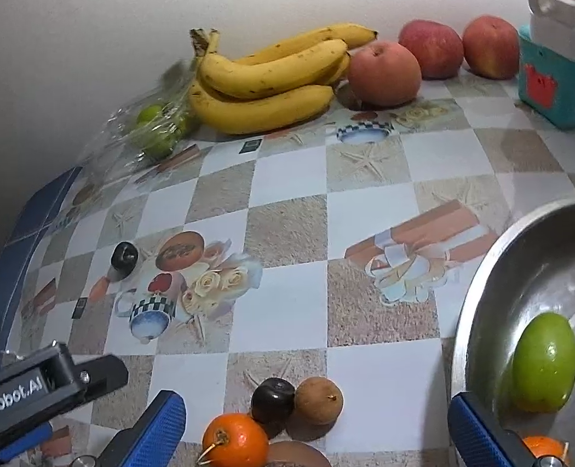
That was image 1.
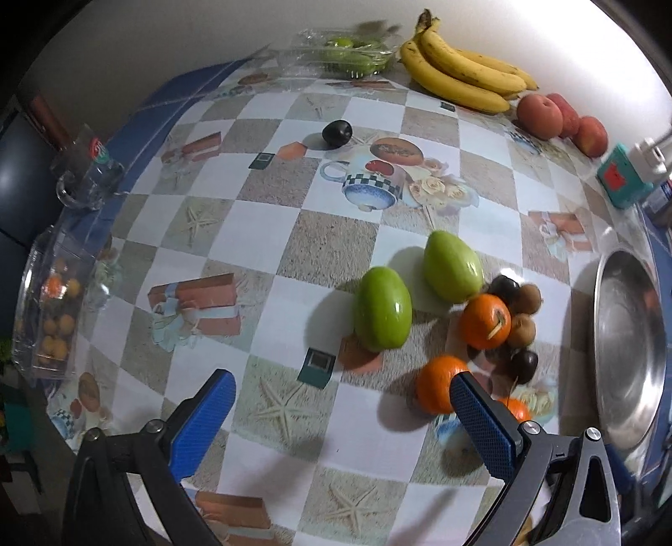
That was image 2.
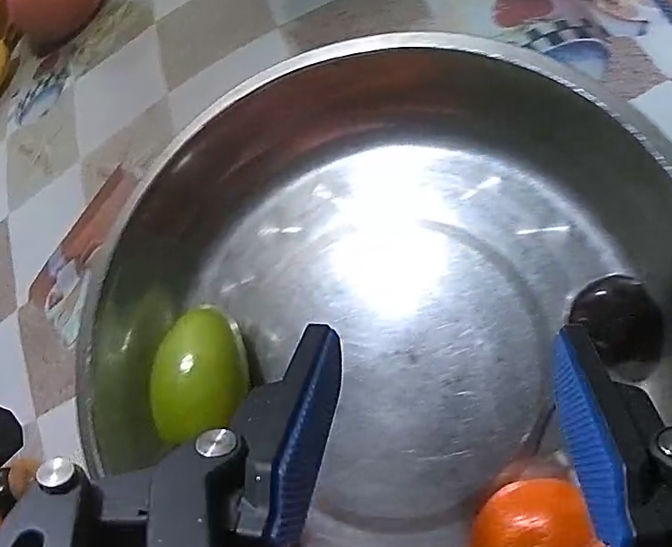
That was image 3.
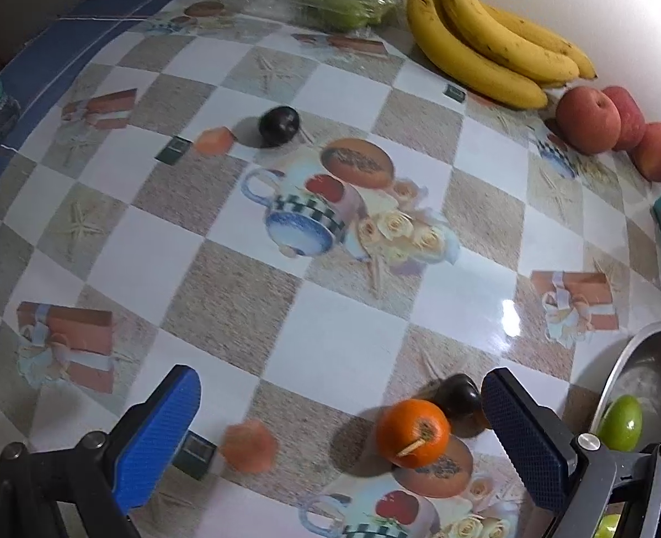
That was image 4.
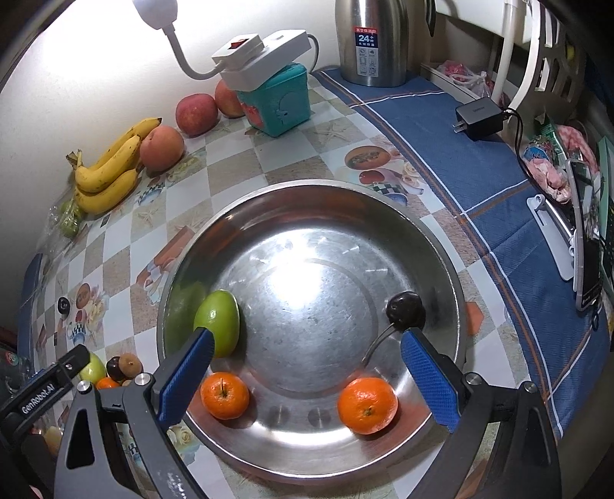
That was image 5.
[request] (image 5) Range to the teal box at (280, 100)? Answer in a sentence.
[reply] The teal box at (280, 100) appears at a camera distance of 9.2 inches.
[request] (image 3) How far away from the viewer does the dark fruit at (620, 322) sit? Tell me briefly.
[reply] The dark fruit at (620, 322) sits 5.9 inches from the camera.
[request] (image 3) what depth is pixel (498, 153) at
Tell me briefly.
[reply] The distance from the camera to pixel (498, 153) is 7.6 inches.
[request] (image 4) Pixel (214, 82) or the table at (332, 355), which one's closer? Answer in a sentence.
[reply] Comparing how far the table at (332, 355) and pixel (214, 82) are from the camera, the nearer is the table at (332, 355).
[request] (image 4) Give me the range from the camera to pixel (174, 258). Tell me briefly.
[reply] In camera coordinates, pixel (174, 258) has a depth of 7.7 inches.
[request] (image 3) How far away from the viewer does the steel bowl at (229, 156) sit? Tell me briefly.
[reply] The depth of the steel bowl at (229, 156) is 8.6 inches.
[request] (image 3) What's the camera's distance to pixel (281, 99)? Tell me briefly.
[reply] Looking through the camera, pixel (281, 99) is about 8.2 inches away.
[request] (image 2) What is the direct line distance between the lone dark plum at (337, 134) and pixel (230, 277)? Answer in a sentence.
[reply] The real-world distance between the lone dark plum at (337, 134) and pixel (230, 277) is approximately 6.5 inches.
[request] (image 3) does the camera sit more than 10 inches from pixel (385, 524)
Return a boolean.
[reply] false
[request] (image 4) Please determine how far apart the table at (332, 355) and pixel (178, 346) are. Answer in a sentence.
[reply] The Euclidean distance from the table at (332, 355) to pixel (178, 346) measures 3.5 inches.
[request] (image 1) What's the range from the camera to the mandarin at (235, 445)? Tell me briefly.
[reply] The mandarin at (235, 445) sits 5.6 inches from the camera.
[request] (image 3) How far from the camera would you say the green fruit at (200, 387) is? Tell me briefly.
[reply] The depth of the green fruit at (200, 387) is 7.3 inches.
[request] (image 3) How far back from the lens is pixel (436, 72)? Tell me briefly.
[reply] Pixel (436, 72) appears at a camera distance of 7.4 inches.
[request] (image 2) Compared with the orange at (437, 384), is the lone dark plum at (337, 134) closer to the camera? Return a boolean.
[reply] false
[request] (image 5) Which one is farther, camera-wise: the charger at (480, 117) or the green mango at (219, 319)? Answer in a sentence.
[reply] As for the charger at (480, 117) and the green mango at (219, 319), the farther away is the charger.
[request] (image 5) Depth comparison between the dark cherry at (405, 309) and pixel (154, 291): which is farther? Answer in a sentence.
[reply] Between the dark cherry at (405, 309) and pixel (154, 291), the more distant from the lens is pixel (154, 291).
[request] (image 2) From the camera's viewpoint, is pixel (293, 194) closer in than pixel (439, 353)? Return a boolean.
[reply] false
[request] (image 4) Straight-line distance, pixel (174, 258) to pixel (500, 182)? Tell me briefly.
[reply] Between pixel (174, 258) and pixel (500, 182), the distance is 9.5 inches.
